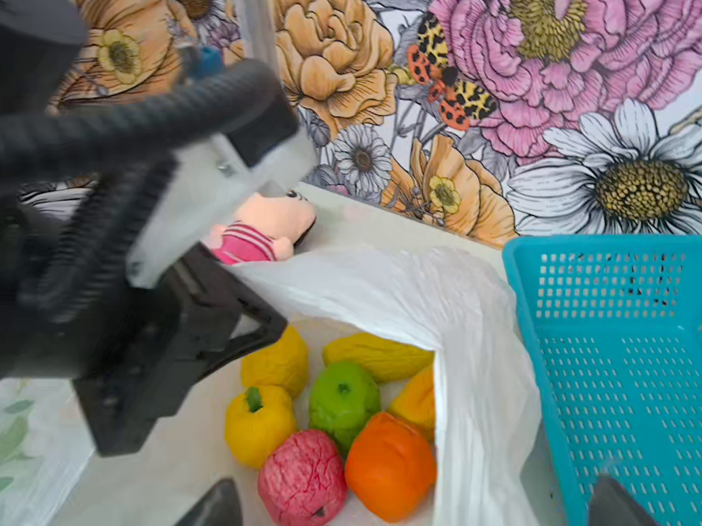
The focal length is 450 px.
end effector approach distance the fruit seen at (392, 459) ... 178 mm.
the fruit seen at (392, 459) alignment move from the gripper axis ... Left: 19 mm / down: 210 mm.
